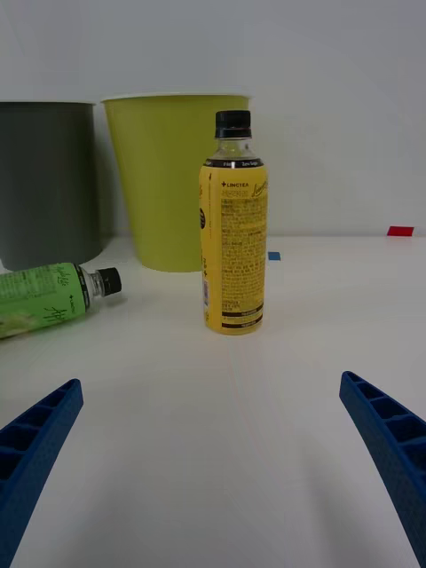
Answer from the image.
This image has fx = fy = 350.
Operator: Toward the yellow bottle at 234,239: must the green bottle at 48,297 shift left or right in the frame?
Robot: right
Operator: For grasp planning: is the width of the yellow bottle at 234,239 less than 3 cm? (Y/N)
Robot: N
